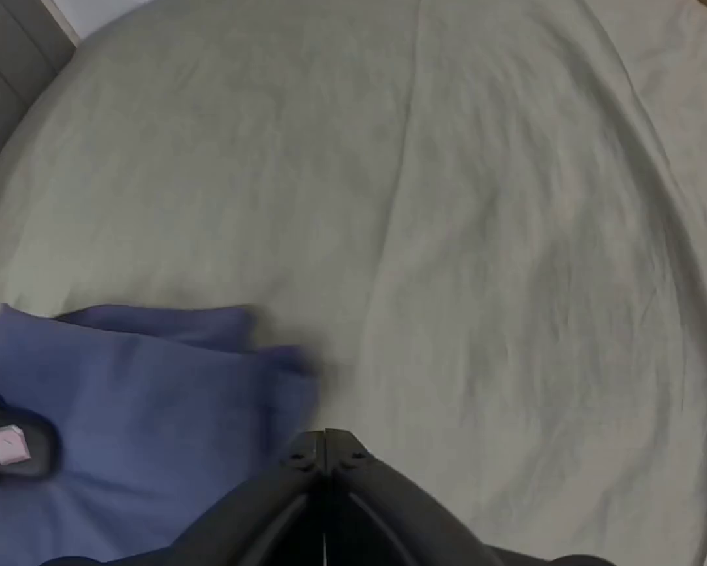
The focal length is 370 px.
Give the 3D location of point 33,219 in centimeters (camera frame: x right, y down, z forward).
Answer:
(-37.2, -7.6, 32.2)

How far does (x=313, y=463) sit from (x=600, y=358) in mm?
163

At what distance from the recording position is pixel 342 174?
0.250 m

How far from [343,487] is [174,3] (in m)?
0.913

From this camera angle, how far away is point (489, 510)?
0.147 meters

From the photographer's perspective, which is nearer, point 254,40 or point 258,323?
point 258,323

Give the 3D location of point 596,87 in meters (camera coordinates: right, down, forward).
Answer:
(0.214, -0.167, 0.250)

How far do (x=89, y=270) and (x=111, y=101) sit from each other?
0.305 m

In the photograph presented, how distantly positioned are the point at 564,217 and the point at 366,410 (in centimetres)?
16.4

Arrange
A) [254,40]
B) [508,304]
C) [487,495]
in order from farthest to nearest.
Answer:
[254,40], [508,304], [487,495]

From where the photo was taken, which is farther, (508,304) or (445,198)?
(445,198)

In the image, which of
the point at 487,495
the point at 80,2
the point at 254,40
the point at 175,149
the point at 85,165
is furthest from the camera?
the point at 80,2

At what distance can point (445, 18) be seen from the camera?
1.087 feet

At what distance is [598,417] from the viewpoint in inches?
6.09

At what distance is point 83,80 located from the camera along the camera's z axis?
0.503 m

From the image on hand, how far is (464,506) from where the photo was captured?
0.150 metres

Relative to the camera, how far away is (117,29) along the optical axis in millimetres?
633

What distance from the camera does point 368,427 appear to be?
6.88 inches

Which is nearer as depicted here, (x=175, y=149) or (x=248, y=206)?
(x=248, y=206)

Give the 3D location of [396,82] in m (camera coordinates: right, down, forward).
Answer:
(0.039, -0.171, 0.288)

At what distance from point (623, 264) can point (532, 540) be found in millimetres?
158

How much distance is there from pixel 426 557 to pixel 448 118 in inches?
10.73

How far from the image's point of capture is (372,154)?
253 mm
